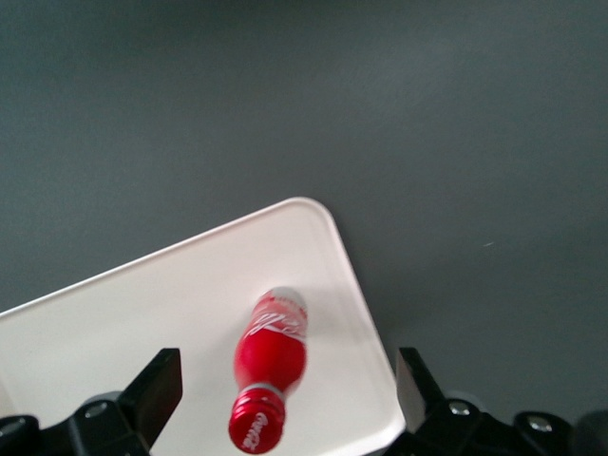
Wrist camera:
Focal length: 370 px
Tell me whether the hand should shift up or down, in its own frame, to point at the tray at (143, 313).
down
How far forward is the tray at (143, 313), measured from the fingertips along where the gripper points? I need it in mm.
~201 mm
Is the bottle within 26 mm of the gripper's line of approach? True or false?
false
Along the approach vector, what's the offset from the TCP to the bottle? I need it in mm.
~61 mm
